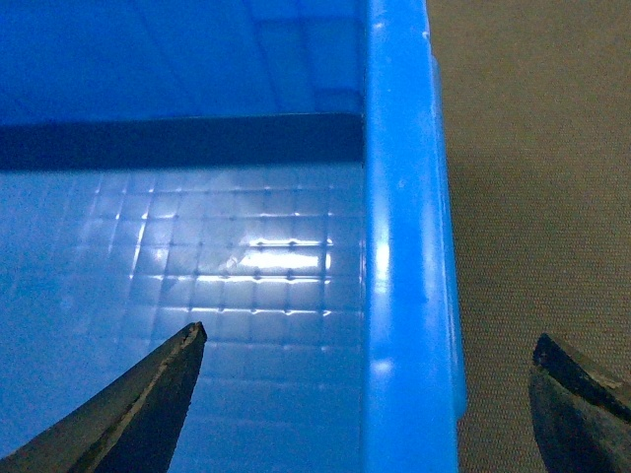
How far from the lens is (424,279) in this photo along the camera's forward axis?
7.8 cm

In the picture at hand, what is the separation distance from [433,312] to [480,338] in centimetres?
17.3

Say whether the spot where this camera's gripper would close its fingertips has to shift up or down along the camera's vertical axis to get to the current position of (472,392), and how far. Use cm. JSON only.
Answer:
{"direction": "down", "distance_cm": 6.0}

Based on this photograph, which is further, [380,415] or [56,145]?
[56,145]

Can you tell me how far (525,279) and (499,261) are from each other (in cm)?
1.8

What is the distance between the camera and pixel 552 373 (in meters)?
0.088

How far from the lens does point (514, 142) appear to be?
285 millimetres

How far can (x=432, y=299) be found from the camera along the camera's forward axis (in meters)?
0.078

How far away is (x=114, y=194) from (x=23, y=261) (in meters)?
0.079

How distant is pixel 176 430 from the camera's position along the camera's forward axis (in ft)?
0.289

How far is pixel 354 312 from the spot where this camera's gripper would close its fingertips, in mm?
138

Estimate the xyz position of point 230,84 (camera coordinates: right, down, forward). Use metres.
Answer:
(-0.064, -0.111, 0.271)

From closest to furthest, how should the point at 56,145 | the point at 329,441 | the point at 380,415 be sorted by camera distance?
the point at 380,415 → the point at 329,441 → the point at 56,145

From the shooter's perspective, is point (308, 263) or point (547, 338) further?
point (308, 263)

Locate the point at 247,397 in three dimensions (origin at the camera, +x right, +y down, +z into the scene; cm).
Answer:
(-4.3, 8.8, 22.6)

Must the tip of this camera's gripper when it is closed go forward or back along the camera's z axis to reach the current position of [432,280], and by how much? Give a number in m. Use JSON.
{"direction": "back", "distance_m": 0.022}

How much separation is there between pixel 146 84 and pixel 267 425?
242 mm

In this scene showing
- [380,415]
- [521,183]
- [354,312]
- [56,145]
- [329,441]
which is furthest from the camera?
[56,145]

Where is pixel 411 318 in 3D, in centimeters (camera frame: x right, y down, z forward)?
(1.7, 1.4, 7.7)

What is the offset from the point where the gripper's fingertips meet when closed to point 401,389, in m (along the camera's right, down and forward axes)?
(0.006, 0.004, -0.027)

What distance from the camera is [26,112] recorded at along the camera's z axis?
0.318 metres

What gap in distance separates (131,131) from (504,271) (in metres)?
0.295

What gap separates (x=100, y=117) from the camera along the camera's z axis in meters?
0.317

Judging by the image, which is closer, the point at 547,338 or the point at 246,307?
the point at 547,338

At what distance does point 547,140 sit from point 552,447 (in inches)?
9.98

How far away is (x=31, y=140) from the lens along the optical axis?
324 millimetres

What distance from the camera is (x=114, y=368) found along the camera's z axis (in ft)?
0.796
